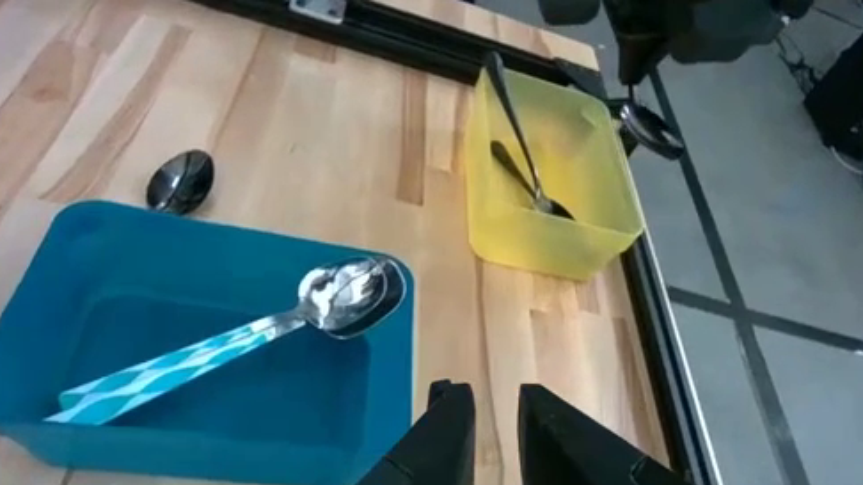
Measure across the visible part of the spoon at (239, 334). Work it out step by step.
Actual size ≈ 18.5 cm
Edges: (58, 397), (404, 278)
Apparent size = √((404 − 58)² + (397 − 278)²) = 366 px
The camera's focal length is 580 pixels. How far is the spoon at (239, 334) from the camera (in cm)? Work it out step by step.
Depth = focal length × actual size ÷ apparent size = 580 × 18.5 ÷ 366 = 29.3 cm
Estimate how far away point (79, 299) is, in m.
0.312
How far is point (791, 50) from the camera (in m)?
3.787
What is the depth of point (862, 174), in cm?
296.4
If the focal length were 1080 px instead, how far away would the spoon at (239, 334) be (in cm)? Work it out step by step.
Depth = focal length × actual size ÷ apparent size = 1080 × 18.5 ÷ 366 = 54.6 cm
